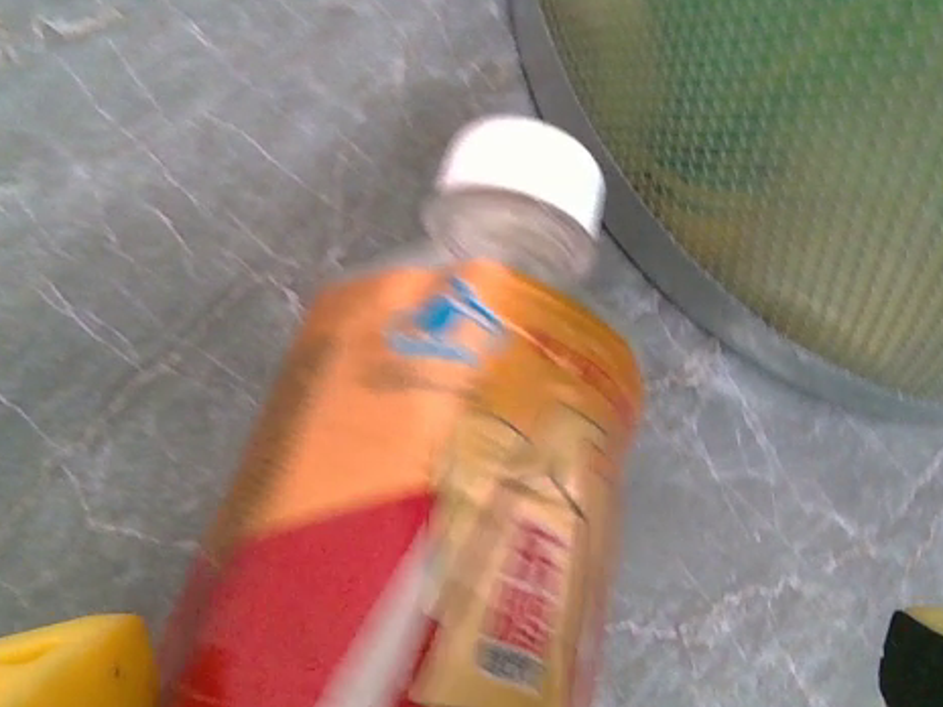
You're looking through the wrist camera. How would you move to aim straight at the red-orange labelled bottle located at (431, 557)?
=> 0.9 centimetres to the left, 1.1 centimetres up.
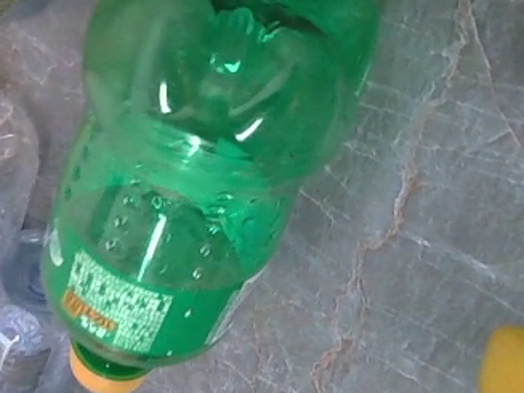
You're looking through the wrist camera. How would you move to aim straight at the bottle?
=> 0.3 centimetres to the right, 1.4 centimetres up.
